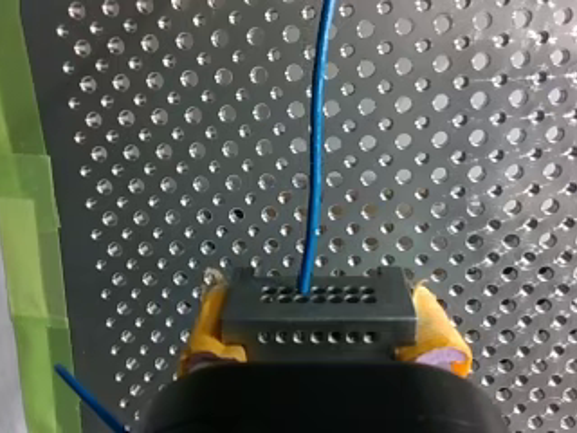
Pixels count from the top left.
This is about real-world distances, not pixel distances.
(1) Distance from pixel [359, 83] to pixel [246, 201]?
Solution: 9.5 centimeters.
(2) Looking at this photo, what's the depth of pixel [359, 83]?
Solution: 29.9 centimeters.
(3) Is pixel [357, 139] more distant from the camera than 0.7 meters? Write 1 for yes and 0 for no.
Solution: 0
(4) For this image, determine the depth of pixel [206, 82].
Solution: 31.1 centimeters.
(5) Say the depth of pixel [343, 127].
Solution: 30.8 centimeters.
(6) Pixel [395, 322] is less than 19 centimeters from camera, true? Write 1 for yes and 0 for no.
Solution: 1
